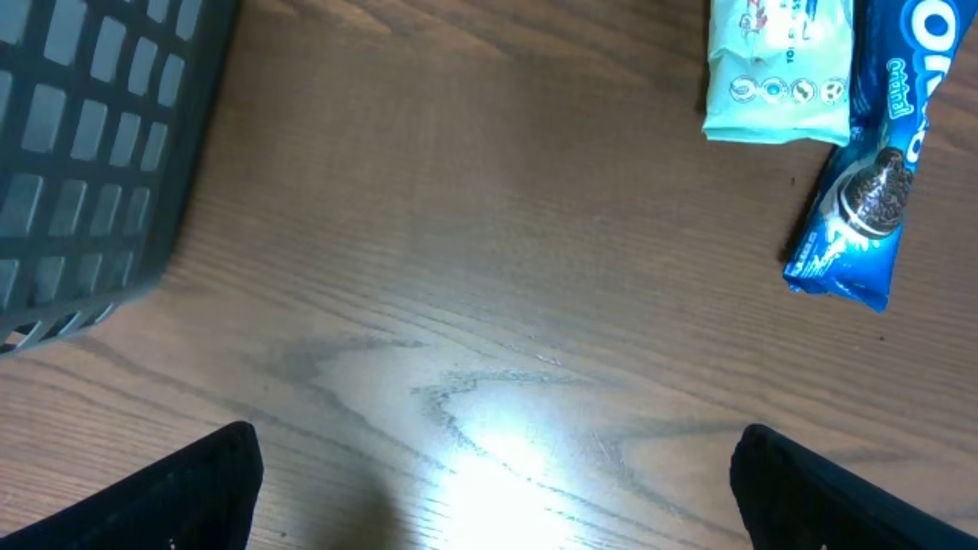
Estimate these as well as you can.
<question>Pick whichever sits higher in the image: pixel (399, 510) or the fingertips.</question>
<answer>the fingertips</answer>
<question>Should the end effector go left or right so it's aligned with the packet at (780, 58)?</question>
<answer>right</answer>
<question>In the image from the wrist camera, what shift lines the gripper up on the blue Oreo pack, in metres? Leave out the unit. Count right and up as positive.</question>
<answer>(0.21, 0.07)</answer>
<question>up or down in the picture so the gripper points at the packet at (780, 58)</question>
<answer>up</answer>
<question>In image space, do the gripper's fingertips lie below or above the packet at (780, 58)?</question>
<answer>below</answer>
